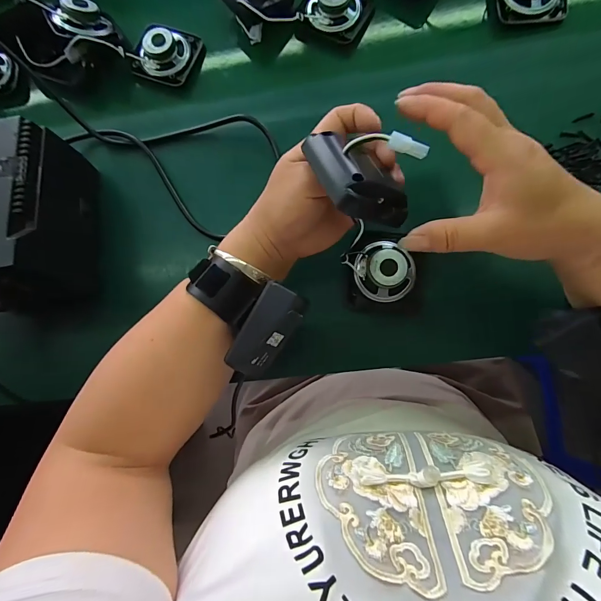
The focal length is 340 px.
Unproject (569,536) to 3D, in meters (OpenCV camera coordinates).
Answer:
(0.139, 0.122, 0.175)

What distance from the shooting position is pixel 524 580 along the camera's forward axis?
155 mm

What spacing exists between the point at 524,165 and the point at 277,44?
12.27 inches

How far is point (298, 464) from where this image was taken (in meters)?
0.225

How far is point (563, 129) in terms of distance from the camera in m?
0.315

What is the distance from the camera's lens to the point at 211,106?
39.0 centimetres

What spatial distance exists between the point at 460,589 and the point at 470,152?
23.2 cm

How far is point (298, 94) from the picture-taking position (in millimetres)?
392

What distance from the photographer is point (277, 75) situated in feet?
1.250

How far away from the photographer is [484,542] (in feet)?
0.574

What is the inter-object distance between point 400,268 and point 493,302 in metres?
0.244

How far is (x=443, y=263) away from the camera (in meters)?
0.490

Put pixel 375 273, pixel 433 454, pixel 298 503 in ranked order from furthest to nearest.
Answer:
1. pixel 375 273
2. pixel 433 454
3. pixel 298 503

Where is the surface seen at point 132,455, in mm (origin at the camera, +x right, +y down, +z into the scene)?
(-115, 106, 233)

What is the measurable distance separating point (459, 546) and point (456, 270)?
0.376 m

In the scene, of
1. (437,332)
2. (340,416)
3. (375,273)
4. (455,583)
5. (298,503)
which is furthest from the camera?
(437,332)

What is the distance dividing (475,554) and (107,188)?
1.396 ft

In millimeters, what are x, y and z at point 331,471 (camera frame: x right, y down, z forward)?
(20, 108, 215)

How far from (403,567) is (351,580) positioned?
0.030 meters

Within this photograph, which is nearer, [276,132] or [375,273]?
[375,273]

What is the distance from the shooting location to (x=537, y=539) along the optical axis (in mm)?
169

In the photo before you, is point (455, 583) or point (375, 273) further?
point (375, 273)

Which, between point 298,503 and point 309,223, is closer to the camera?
point 298,503
